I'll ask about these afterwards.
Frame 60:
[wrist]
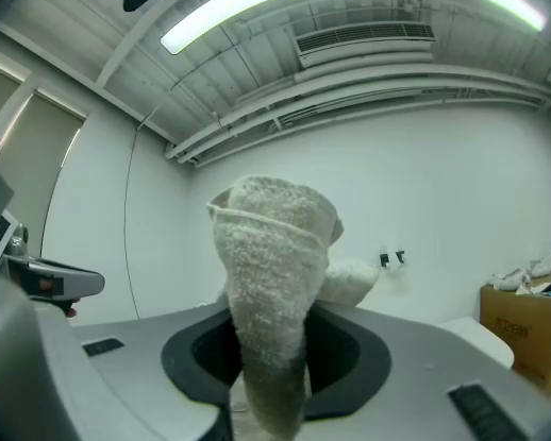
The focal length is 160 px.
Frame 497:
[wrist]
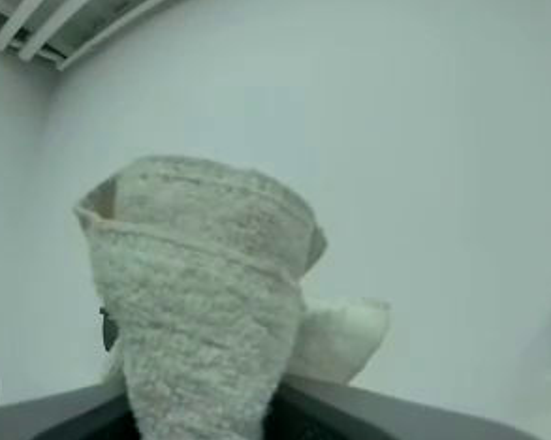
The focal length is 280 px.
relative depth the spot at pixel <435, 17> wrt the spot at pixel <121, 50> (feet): -2
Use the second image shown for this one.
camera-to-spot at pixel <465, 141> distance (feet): 2
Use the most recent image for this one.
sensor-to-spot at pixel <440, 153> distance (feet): 2
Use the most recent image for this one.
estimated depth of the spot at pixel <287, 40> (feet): 3
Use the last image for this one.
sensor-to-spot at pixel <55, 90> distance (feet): 5
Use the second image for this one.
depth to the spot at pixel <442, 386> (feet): 2
